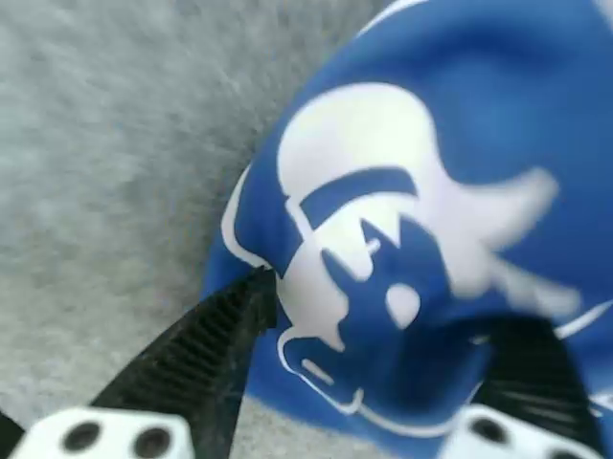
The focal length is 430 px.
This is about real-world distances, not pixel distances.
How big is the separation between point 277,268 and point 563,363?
7.2cm

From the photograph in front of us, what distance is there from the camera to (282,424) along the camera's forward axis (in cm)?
18.4

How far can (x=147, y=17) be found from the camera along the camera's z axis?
9.6 cm

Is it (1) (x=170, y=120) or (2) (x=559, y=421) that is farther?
(1) (x=170, y=120)

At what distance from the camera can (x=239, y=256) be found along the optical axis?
0.415ft

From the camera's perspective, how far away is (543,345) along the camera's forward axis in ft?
0.32

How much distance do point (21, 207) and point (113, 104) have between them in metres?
0.05

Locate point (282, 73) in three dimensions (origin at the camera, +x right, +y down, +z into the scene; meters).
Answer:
(-0.004, -0.035, 0.100)

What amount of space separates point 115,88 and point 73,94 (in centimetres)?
1.1

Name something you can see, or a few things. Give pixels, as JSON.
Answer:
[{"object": "blue shirt", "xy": [460, 191]}]

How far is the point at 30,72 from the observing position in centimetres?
10.5

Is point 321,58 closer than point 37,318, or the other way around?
point 321,58

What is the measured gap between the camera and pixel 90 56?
0.335 ft

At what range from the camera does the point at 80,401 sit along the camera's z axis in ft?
0.61

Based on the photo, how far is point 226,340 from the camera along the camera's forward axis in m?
0.10

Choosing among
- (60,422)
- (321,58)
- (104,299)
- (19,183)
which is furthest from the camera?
(104,299)

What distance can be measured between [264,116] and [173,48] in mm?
25

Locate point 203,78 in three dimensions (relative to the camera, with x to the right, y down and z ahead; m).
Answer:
(-0.023, -0.035, 0.103)
